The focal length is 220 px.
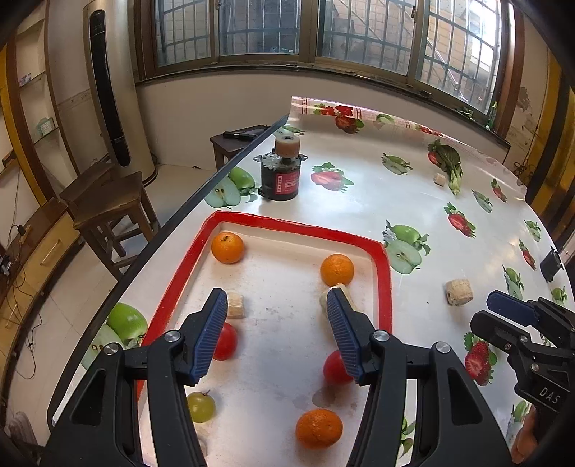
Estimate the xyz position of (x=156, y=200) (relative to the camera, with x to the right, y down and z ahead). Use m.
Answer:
(-0.926, -0.267, 1.515)

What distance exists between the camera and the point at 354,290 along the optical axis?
0.22m

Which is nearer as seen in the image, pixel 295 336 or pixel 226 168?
pixel 295 336

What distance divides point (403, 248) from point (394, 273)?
0.05 meters

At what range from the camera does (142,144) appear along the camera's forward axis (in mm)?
1480

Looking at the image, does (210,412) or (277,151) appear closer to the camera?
(210,412)

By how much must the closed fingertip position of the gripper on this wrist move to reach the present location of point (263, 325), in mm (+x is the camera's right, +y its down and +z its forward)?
(-12, 49, 64)

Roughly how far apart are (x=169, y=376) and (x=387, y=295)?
0.20 metres

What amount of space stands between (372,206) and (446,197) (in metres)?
0.21

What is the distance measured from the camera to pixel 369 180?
1.218 feet

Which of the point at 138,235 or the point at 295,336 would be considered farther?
the point at 138,235

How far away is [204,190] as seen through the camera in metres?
0.32

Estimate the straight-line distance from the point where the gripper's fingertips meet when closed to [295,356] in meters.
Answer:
0.09

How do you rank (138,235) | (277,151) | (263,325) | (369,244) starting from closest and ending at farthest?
(263,325)
(369,244)
(277,151)
(138,235)

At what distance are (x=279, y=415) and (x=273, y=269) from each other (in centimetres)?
14.8

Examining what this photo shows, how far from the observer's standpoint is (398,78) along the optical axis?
2.962 ft

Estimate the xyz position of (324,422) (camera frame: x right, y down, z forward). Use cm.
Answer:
(3.5, 13.4, 11.4)

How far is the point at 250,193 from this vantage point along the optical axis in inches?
12.94

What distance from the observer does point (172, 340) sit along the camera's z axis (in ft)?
0.23

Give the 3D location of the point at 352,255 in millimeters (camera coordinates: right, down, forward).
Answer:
(89, 23, 250)

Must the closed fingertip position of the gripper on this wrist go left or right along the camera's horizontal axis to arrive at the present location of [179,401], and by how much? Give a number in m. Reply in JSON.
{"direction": "left", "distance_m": 0.027}

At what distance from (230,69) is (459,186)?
4.549ft

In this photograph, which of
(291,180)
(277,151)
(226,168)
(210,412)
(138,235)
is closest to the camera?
(210,412)

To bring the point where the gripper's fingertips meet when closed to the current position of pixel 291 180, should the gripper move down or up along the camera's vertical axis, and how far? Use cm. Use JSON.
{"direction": "up", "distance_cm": 11.2}

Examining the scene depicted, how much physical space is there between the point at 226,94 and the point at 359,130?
44.61 inches

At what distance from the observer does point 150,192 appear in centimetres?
158.8

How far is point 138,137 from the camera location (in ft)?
4.63
